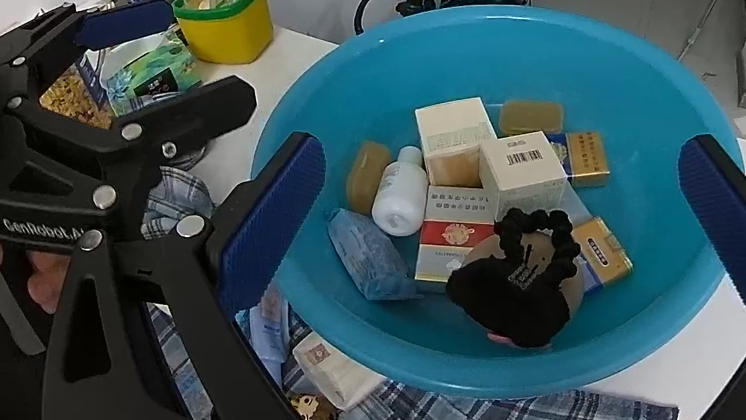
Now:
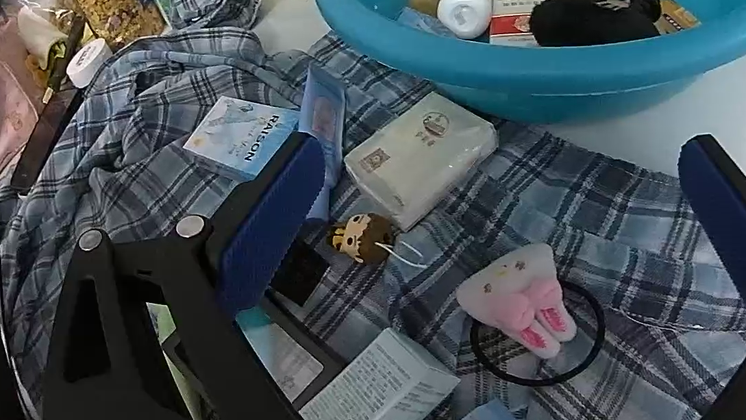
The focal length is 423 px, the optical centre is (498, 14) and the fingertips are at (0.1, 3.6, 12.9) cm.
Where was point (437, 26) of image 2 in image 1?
[370, 230]
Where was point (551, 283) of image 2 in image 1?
out of view
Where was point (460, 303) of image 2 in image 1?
out of view
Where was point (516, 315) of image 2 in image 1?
out of view
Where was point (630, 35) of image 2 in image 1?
[534, 321]
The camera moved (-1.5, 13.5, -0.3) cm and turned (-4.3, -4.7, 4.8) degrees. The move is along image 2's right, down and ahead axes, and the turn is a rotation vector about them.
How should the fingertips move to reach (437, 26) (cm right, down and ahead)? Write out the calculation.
Same point in image 1: (370, 230)
Lens distortion: too large to triangulate
Depth ≈ 28.1 cm
Right of the camera = (x − centre x) × depth / focal length = (437 − 498) × 28.1 / 423 = -4.1 cm
Down from the camera = (y − centre y) × depth / focal length = (26 − 14) × 28.1 / 423 = 0.8 cm
Offset = (right, down, depth) − fingertips = (-4.1, 0.8, 28.1) − (0.1, 3.6, 12.9) = (-4.2, -2.8, 15.2) cm
Is that point where the fingertips would close? no
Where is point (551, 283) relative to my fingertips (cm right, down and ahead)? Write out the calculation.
Same point in image 1: out of view, so can't triangulate
Depth ≈ 14.6 cm
Right of the camera ≈ 2.2 cm
Down from the camera ≈ 11.0 cm
Offset = (right, down, depth) − fingertips = (2.2, 11.0, 14.6) − (0.1, 3.6, 12.9) = (2.1, 7.4, 1.7) cm
Is that point where the fingertips would close? no
